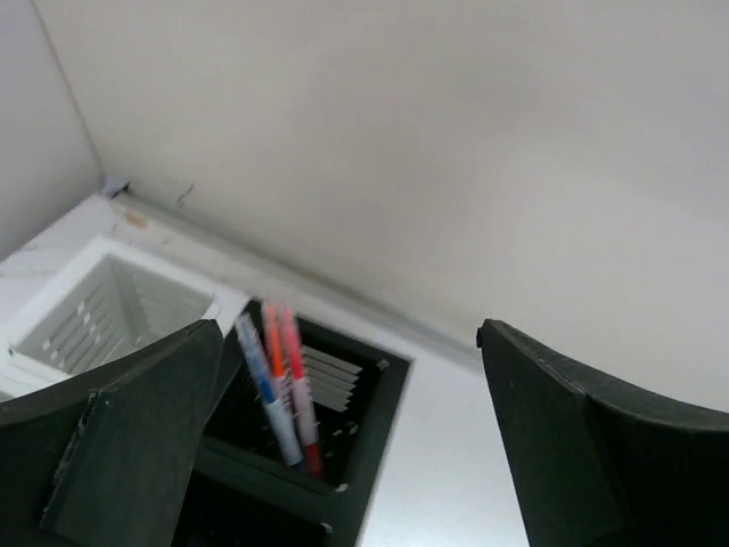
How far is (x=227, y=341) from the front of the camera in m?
0.253

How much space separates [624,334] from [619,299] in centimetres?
3.9

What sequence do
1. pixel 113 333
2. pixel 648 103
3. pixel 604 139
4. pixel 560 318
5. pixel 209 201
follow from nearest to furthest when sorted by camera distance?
1. pixel 648 103
2. pixel 604 139
3. pixel 113 333
4. pixel 560 318
5. pixel 209 201

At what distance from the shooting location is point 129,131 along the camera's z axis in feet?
1.437

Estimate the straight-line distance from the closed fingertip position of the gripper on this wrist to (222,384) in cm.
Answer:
12.1

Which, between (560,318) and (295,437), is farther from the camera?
(560,318)

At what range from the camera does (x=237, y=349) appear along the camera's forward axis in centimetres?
25.2

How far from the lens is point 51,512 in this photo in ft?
0.233

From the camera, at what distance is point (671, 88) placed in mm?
229

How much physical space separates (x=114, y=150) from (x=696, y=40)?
49.9 cm

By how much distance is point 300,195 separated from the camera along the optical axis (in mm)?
400

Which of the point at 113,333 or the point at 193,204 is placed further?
the point at 193,204

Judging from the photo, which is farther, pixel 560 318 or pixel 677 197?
pixel 560 318

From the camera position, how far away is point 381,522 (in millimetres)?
326

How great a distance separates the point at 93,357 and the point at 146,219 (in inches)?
7.78

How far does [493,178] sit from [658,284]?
13.8 cm

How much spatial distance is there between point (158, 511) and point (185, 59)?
347 millimetres

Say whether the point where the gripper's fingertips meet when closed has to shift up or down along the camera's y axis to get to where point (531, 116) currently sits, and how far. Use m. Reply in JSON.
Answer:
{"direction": "up", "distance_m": 0.115}

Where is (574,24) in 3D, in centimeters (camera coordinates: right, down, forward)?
(10.7, -13.2, 22.8)

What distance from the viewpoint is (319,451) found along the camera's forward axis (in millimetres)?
289

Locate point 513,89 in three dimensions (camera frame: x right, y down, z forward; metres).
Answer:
(0.086, -0.113, 0.262)

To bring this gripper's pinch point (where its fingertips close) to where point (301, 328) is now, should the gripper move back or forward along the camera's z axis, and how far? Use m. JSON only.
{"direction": "forward", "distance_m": 0.116}

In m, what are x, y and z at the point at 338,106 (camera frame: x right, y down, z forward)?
(-0.021, -0.125, 0.320)

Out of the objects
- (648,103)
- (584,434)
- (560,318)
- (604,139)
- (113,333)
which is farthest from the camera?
(560,318)

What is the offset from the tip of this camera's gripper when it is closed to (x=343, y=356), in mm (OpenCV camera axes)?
(-9, 30, 119)

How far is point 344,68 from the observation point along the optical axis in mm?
298

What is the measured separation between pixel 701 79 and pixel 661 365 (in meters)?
0.229
